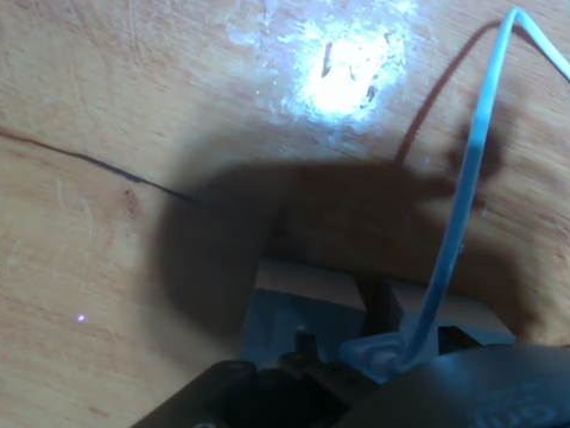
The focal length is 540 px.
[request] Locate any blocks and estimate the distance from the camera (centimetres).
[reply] 302,303, 23 cm
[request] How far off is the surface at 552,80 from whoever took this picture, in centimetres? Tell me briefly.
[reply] 26 cm from the camera.
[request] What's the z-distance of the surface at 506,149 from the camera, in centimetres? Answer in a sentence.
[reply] It's 27 cm away.
